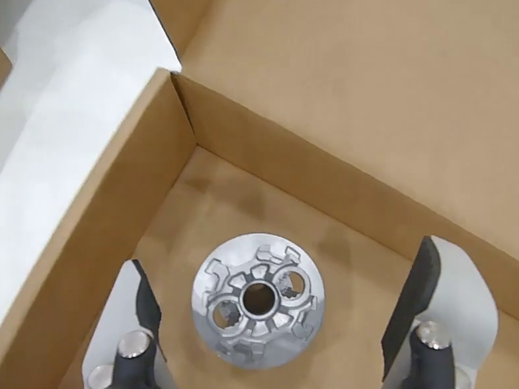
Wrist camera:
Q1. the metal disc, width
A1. About 5.7cm, judging by the image.

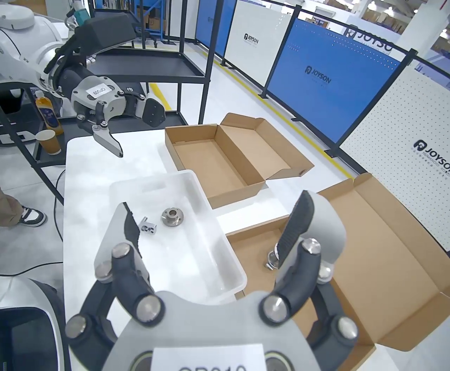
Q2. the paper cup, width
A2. About 6.9cm, judging by the image.

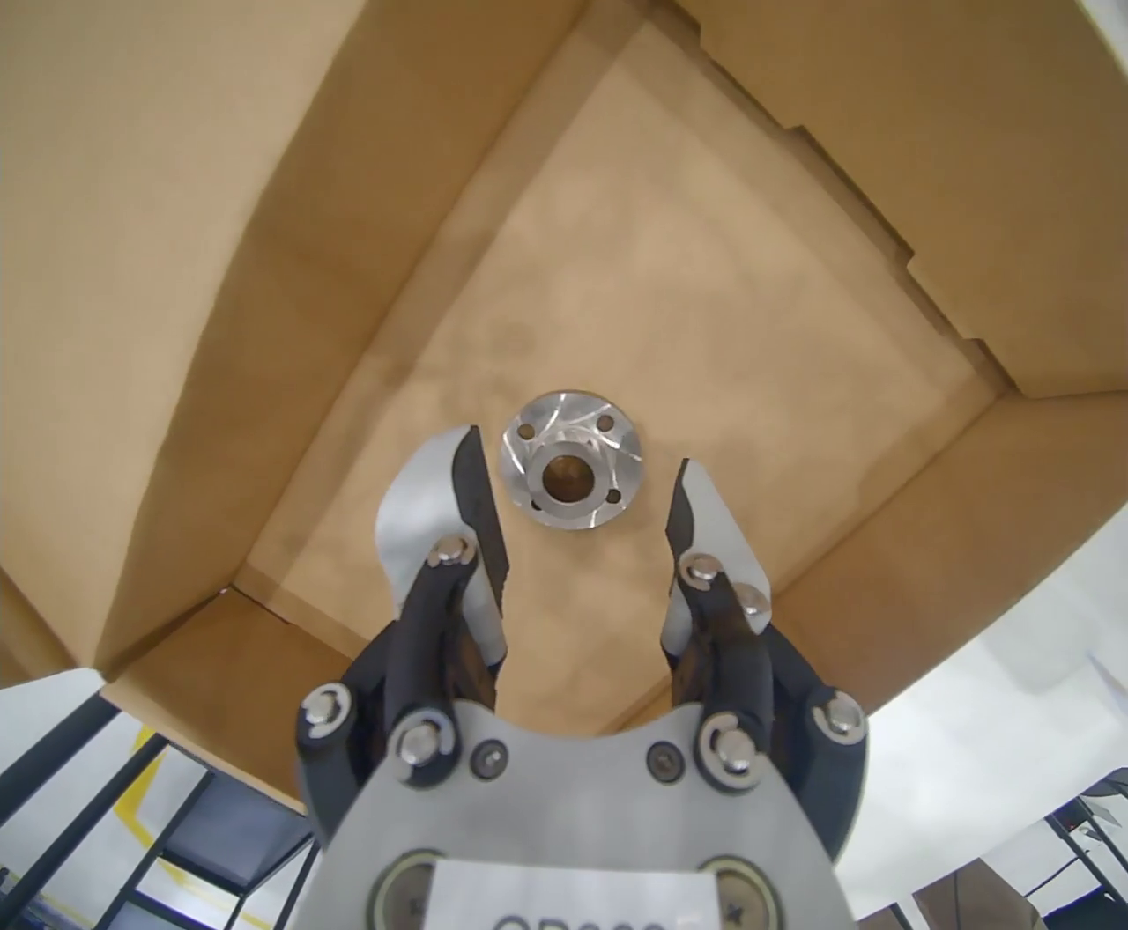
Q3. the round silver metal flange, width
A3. About 5.3cm, judging by the image.

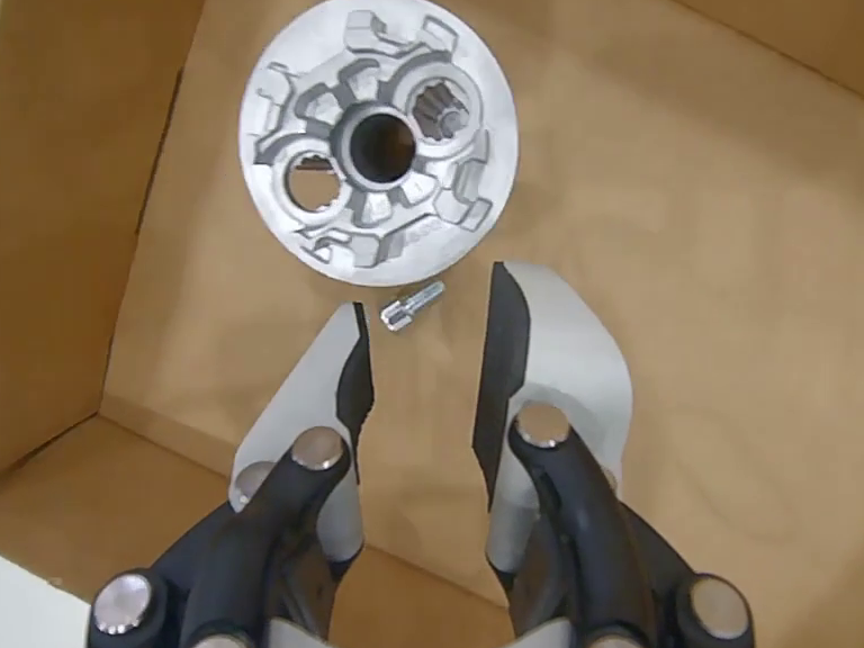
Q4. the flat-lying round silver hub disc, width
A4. About 5.7cm, judging by the image.

